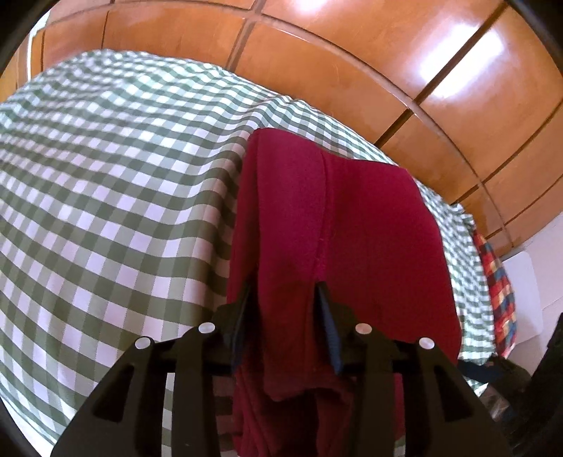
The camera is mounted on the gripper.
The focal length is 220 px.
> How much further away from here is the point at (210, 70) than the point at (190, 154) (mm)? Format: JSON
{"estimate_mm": 89}
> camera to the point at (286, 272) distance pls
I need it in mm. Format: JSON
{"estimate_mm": 114}
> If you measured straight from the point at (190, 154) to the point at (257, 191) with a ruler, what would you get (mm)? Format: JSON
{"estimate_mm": 108}
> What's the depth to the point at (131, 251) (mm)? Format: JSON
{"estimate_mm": 130}
